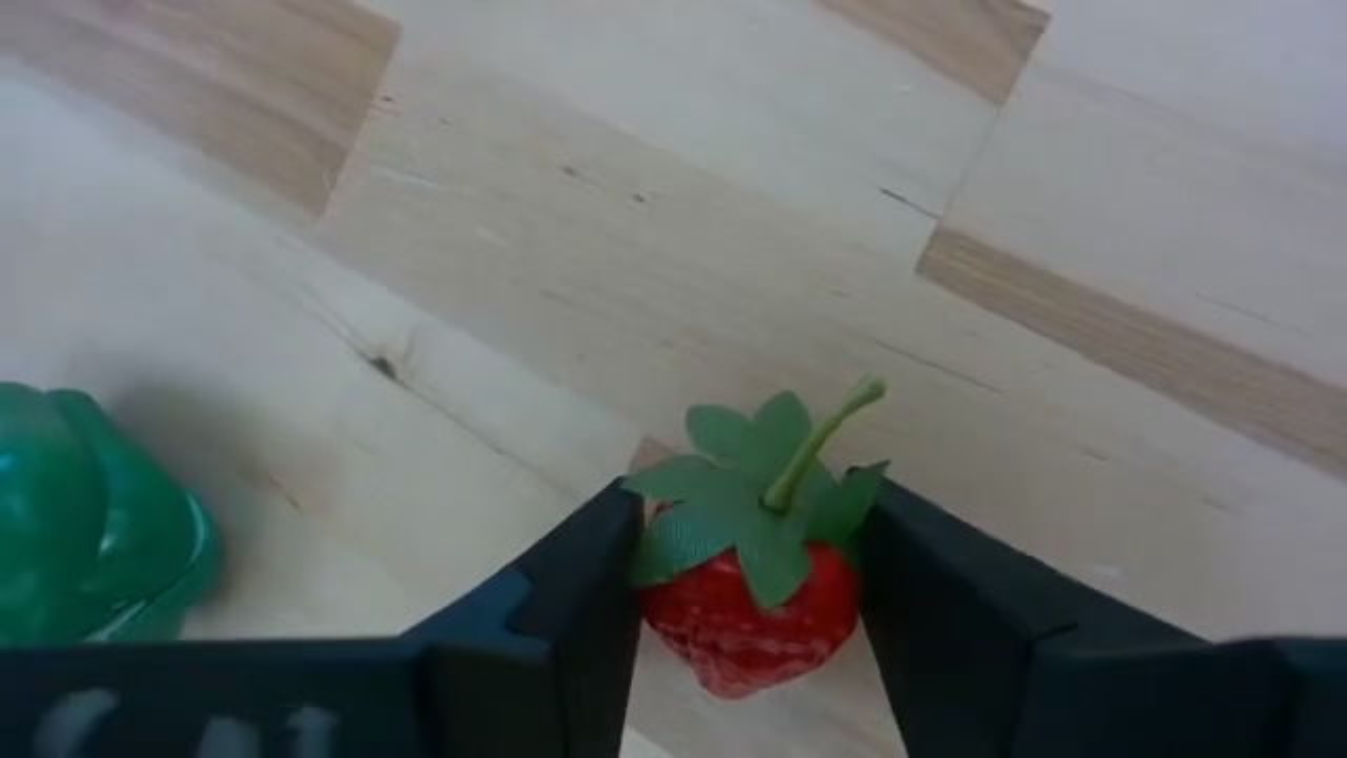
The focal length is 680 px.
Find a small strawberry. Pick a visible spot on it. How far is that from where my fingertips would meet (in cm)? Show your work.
Where the fingertips would meet: at (743, 505), depth ≈ 11.0 cm
Small strawberry: at (746, 577), depth ≈ 8.8 cm
Ahead = object depth − fingertip depth = 8.8 − 11.0 = -2.2 cm
Right of the fingertips ≈ -0.2 cm
Down from the fingertips ≈ 0.6 cm
Total distance = √(ahead² + right² + down²) = √((-2.2)² + (-0.2)² + 0.6²) = 2.3 cm
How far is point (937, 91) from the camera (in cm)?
10.2
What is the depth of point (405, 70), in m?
0.116
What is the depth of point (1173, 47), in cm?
9.6
